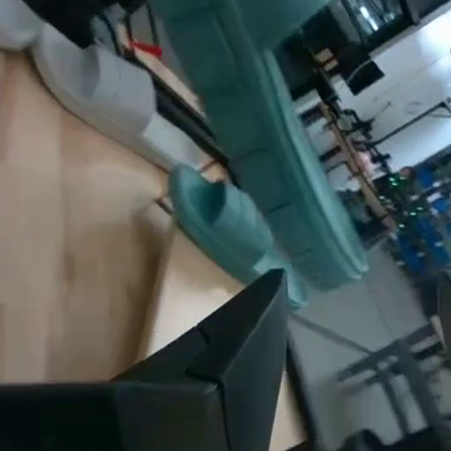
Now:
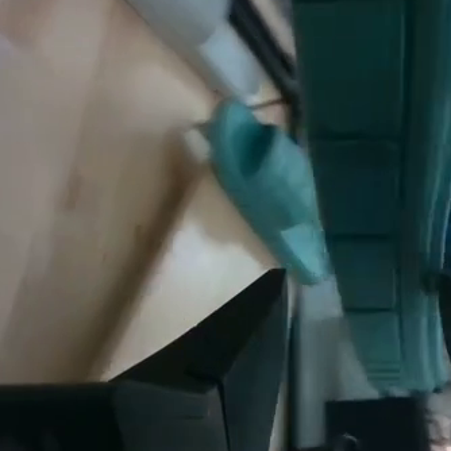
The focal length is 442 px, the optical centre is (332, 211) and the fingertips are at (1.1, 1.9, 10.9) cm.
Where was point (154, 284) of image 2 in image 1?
[158, 325]
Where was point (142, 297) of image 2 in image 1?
[149, 342]
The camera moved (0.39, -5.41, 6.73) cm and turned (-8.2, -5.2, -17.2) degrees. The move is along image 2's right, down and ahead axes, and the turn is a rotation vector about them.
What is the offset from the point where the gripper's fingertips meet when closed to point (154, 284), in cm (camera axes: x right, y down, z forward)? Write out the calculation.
Match in image 1: (158, 325)
Lens distortion: small
With the camera's turn undone = (158, 325) rotated by (8.2, 5.2, 17.2) degrees = (190, 210)
Disparity in y = 210 - 284 = -74 px
Pixels from centre = 210 - 211 = -1 px
Depth = (focal length * move down - pixels from centre * move ahead) / disparity = (442 * (-5.41) - (-1) * 6.73) / (-74) = (-2391.22 - (-6.73)) / (-74) = -2384.49 / (-74) = 32.2 cm
Right of the camera = (x - centre x) * depth / focal length = (154 - 332) * 32.2 / 442 = -13.0 cm
Down from the camera = (y - centre y) * depth / focal length = (284 - 211) * 32.2 / 442 = 5.3 cm
From the fingertips = (right, down, depth) - fingertips = (-13.0, 5.3, 32.2) - (1.1, 1.9, 10.9) = (-14.1, 3.4, 21.3) cm
Would closing now pinch that exact spot? no
